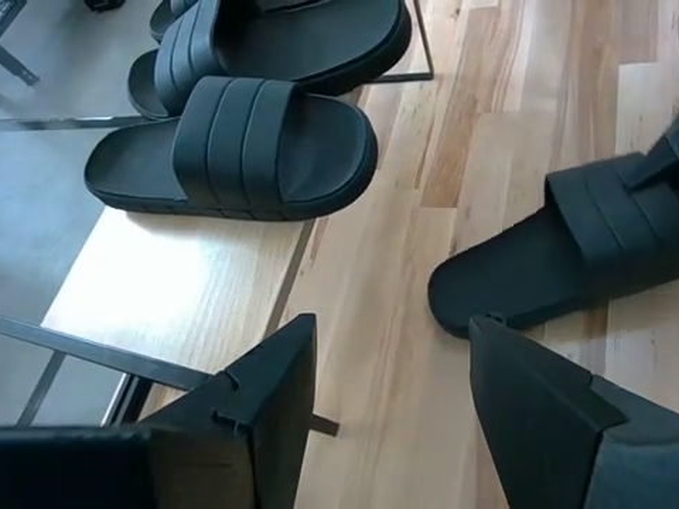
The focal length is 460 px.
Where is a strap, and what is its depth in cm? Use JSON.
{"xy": [231, 125], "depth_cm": 29.2}
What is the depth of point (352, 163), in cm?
28.8
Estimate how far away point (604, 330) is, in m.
0.360
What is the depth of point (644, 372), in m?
0.338
